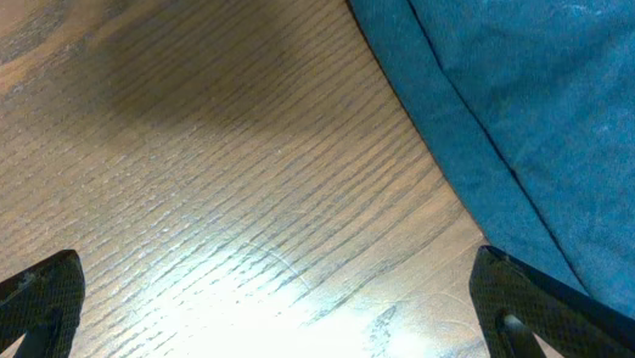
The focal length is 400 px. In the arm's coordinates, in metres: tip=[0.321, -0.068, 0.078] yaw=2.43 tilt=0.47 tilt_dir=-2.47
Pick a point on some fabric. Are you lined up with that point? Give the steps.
Fabric: at (511, 9)
Going straight down, the gripper lands at: (255, 219)
Offset right in the image ≈ 0.117 m
Offset up in the image ≈ 0.098 m
Image right, in the arm's axes = (cos(yaw), sin(yaw)) = (cos(2.43), sin(2.43)) = (-0.757, 0.653)
Image up, in the arm's axes = (-sin(yaw), cos(yaw)) = (-0.653, -0.757)
Move = offset right × image right + offset up × image up = 0.117 × (-0.757, 0.653) + 0.098 × (-0.653, -0.757) = (-0.153, 0.002) m
Goal = tip + move = (0.321, -0.068) + (-0.153, 0.002) = (0.168, -0.066) m
Distance to move = √((-0.153)² + 0.002²) = 0.153 m
Lined up (within 0.02 m)? 0.153 ≥ 0.02, so no
